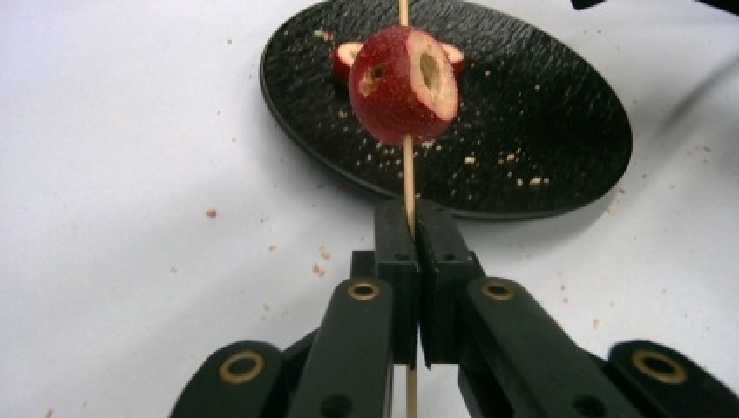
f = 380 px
Prompt: What depth would a depth sensor at the camera report for the red cored fruit at 403,94 (centimeters)? Just the number.
Response: 8.0

Prompt: The red cored fruit at 403,94: how wide (centimeters)? Just the number.
Response: 2.5

Prompt: how far away is the black round plate from the camera in this shot
Answer in centimeters. Just the number.
Response: 19.8

Prompt: How far is it from the red cored fruit at 403,94 over to the black round plate at 530,155 (centimeters)? Just the number.
Response: 14.0

